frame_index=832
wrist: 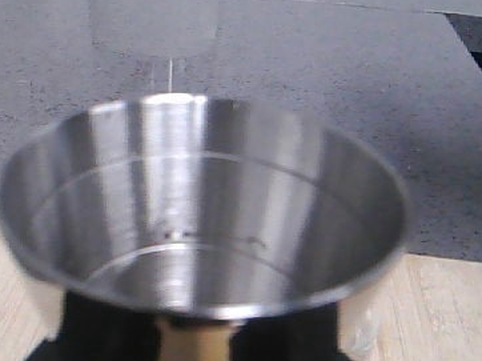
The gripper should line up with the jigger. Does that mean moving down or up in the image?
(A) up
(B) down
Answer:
(A) up
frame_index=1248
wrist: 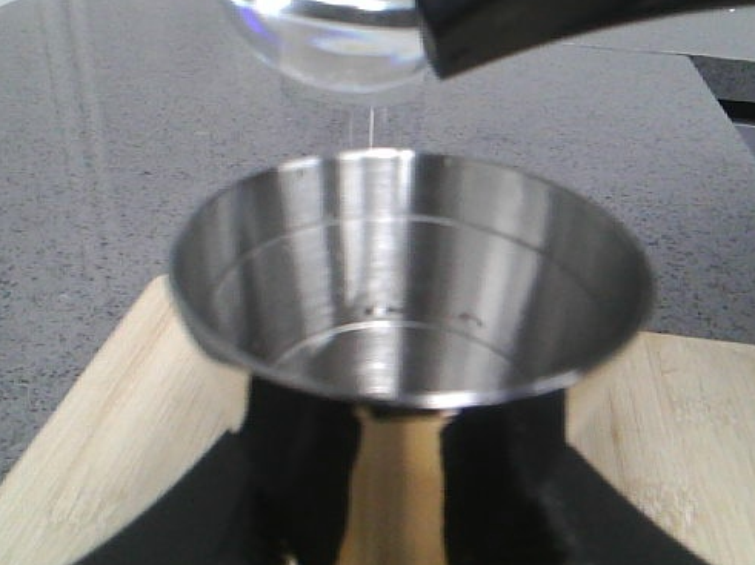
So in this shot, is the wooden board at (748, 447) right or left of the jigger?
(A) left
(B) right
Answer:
(B) right
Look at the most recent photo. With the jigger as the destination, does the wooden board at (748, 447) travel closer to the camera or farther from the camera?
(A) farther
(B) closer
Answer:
(B) closer
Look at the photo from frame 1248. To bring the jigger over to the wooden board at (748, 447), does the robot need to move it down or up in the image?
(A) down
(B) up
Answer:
(A) down
